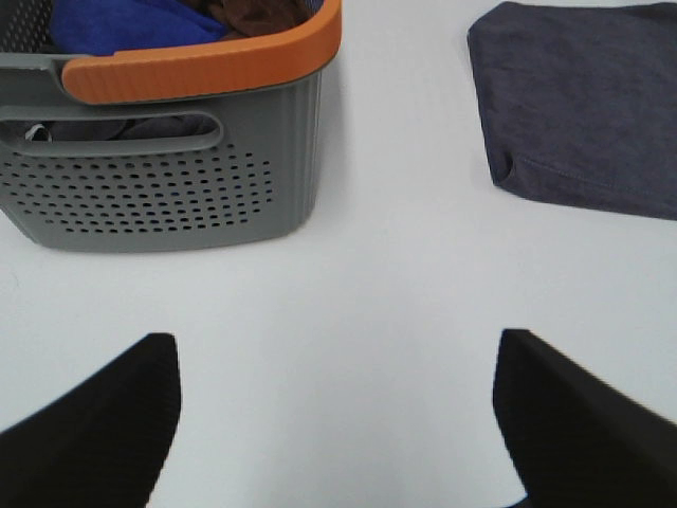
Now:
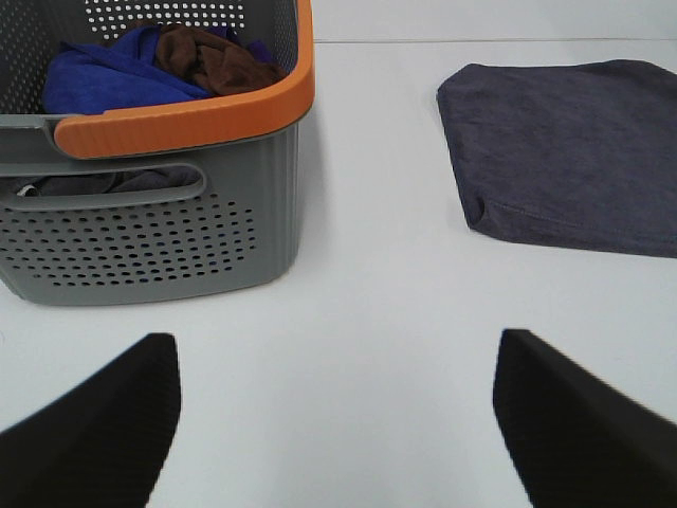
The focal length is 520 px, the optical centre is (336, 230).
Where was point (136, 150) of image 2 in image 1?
[149, 97]
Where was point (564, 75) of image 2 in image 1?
[605, 19]
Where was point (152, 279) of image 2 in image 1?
[167, 229]
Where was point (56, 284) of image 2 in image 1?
[69, 230]
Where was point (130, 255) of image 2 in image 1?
[144, 204]
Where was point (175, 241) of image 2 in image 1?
[189, 192]
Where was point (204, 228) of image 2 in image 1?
[220, 179]
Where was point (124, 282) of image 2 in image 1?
[138, 230]
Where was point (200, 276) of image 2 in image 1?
[215, 227]
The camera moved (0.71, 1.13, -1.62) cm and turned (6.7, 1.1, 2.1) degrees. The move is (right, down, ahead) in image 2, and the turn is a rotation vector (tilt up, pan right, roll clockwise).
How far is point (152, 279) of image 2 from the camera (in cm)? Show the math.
In image 1: (167, 229)
Lens distortion: small
Without the rotation = (167, 229) rotated by (-6.7, -1.1, -2.1) degrees = (156, 297)
Shift in y = 297 − 279 = 18 px
Pixels from centre = 297 − 230 = 67 px
Depth = (focal length × move down − pixels from centre × move ahead) / shift = (520 × 1.13 − 67 × (-1.62)) / 18 = (587.6 − (-108.54)) / 18 = 696.14 / 18 = 38.7 cm
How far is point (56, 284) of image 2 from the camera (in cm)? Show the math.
In image 1: (69, 230)
Lens distortion: small
Without the rotation = (69, 230) rotated by (-6.7, -1.1, -2.1) degrees = (55, 302)
Shift in y = 302 − 284 = 18 px
Pixels from centre = 302 − 230 = 72 px
Depth = (focal length × move down − pixels from centre × move ahead) / shift = (520 × 1.13 − 72 × (-1.62)) / 18 = (587.6 − (-116.64)) / 18 = 704.24 / 18 = 39.1 cm
